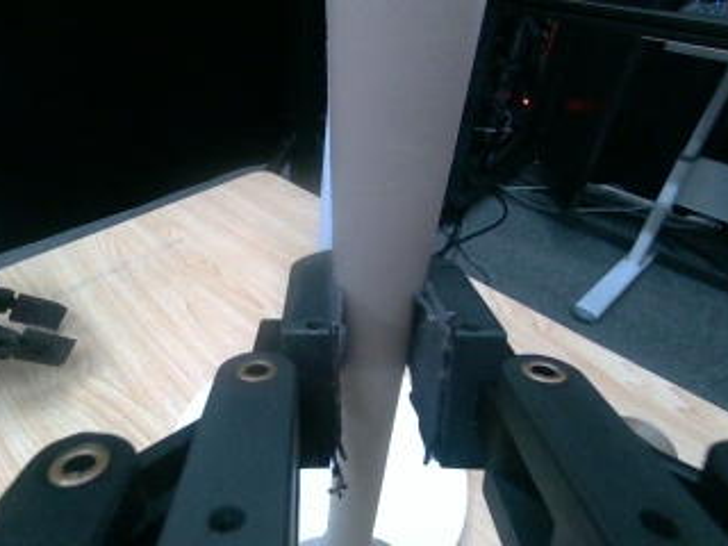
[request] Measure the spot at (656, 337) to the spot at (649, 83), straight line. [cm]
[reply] about 96.4 centimeters
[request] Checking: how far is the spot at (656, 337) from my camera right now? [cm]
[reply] about 142.6 centimeters
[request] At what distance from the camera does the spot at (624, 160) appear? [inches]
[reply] about 79.0 inches
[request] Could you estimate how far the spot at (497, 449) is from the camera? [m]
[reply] about 0.076 meters
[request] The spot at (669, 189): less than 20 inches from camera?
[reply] no
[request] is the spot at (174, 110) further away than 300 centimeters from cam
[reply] no
